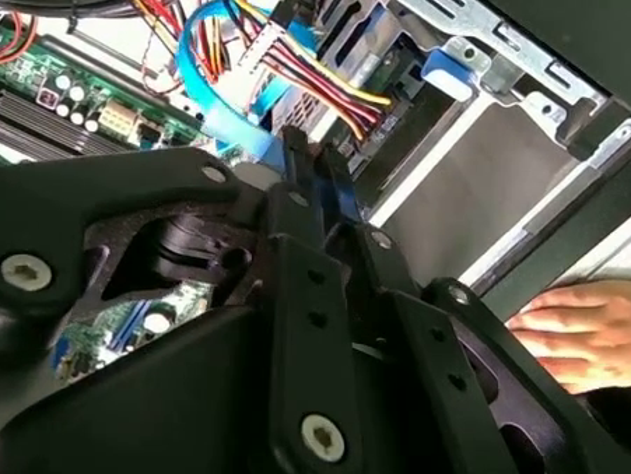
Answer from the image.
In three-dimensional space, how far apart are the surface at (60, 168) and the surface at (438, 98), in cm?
Looks like 13.5 cm.
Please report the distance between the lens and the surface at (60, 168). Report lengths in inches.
That's 3.4 in.
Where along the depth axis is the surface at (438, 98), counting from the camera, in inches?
7.4 in.
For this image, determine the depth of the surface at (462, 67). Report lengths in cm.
About 17.9 cm.
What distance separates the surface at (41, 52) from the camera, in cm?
I'd estimate 29.4 cm.
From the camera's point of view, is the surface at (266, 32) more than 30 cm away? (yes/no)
No
